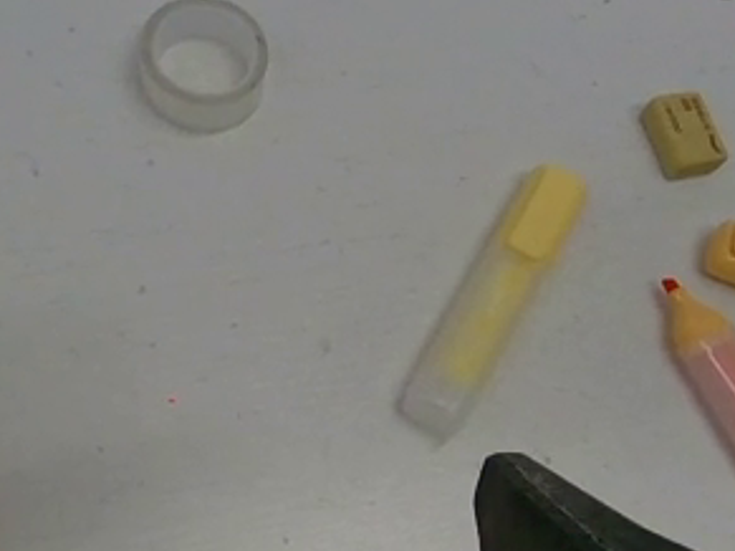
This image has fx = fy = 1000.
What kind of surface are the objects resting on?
They are on a flat, pale grey or white surface with small dark specks.
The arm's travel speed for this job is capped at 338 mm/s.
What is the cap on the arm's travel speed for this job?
338 mm/s
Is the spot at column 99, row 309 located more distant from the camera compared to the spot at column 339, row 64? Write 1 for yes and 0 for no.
0
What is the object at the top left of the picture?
A clear, round ring or short cup
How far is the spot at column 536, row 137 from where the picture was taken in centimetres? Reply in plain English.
42.0 cm or so.
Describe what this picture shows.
A capped yellow highlighter, a clear round ring or cup, a small tan eraser-like block and part of an uncapped pink and orange marker lie on a pale surface, with a dark gripper part at the bottom edge.
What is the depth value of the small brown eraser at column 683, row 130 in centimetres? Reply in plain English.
Roughly 42.1 cm from the viewpoint.
